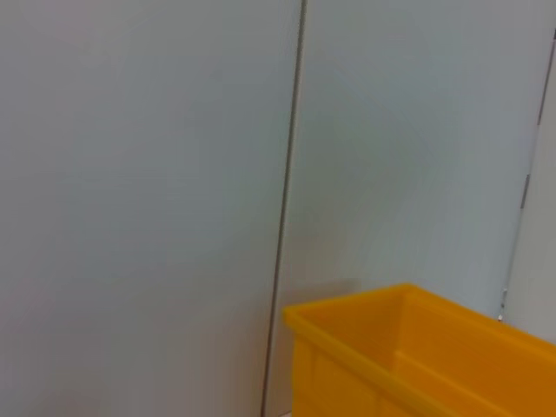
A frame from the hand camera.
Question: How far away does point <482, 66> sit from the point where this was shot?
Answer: 534 mm.

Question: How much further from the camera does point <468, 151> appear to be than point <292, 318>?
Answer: 187 mm.

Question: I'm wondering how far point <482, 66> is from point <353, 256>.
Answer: 239 mm.

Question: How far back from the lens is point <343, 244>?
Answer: 463 mm.

